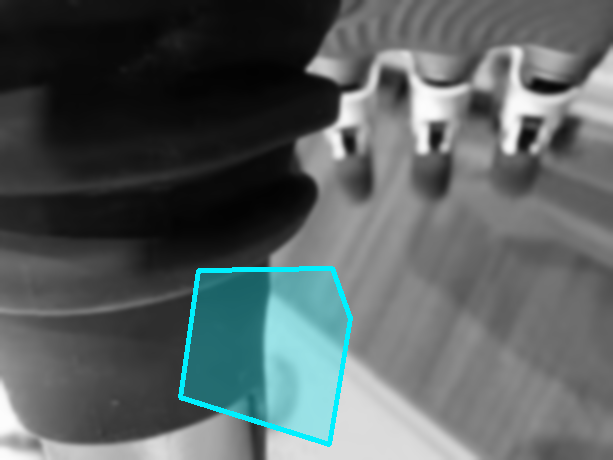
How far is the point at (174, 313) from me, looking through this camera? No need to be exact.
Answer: Looking through the camera, the point at (174, 313) is about 65 mm away.
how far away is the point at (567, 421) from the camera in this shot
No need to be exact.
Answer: From where the picture was taken, the point at (567, 421) is about 524 mm away.
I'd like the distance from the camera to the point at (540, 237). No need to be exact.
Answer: The depth of the point at (540, 237) is 621 mm.
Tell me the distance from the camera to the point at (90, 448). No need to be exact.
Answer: The estimated depth of the point at (90, 448) from the camera is 74 mm.
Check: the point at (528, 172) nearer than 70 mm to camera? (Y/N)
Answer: N
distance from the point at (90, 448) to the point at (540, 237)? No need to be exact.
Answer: The real-world distance between the point at (90, 448) and the point at (540, 237) is approximately 633 mm.
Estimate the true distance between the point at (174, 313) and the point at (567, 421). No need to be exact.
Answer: A straight line from the point at (174, 313) to the point at (567, 421) would be 580 mm long.
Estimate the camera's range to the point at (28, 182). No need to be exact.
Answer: Along the camera's viewing axis, the point at (28, 182) is 50 mm out.
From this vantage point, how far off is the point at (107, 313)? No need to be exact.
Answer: The point at (107, 313) sits 63 mm from the camera.
